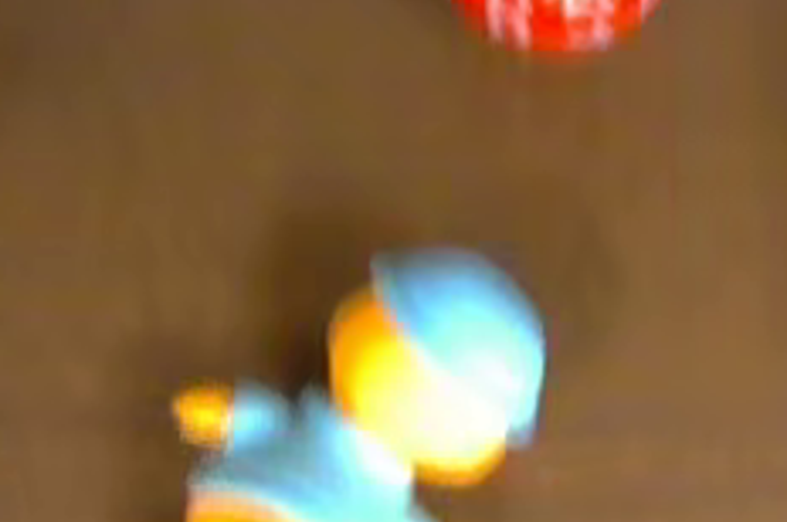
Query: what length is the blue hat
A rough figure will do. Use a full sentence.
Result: From one end to the other, the blue hat is roughly 0.05 meters.
